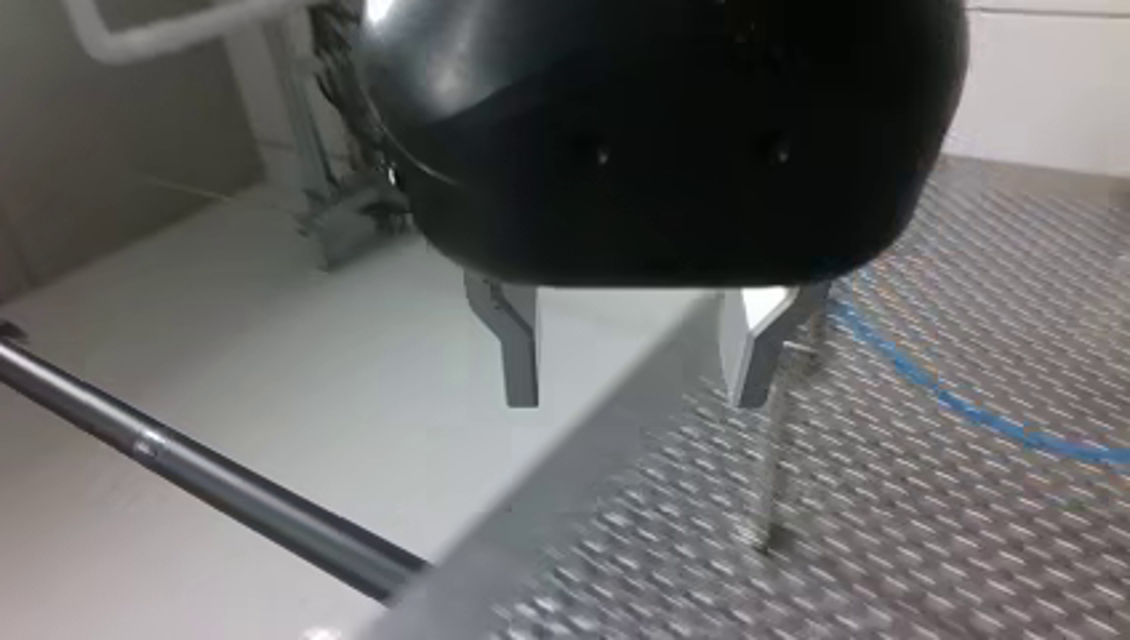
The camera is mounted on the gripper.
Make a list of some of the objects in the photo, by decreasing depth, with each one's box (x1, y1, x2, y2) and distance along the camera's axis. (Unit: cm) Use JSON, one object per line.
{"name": "white metal pipe", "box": [64, 0, 320, 64], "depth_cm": 224.3}
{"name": "black metal pole", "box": [0, 339, 426, 600], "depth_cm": 44.2}

